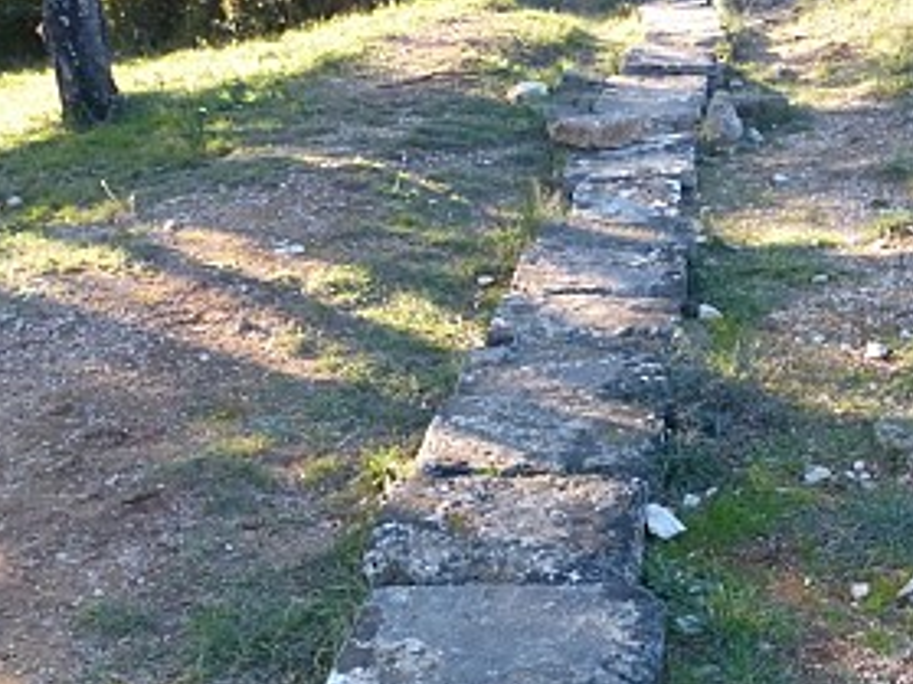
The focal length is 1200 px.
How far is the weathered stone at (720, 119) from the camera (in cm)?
644.1
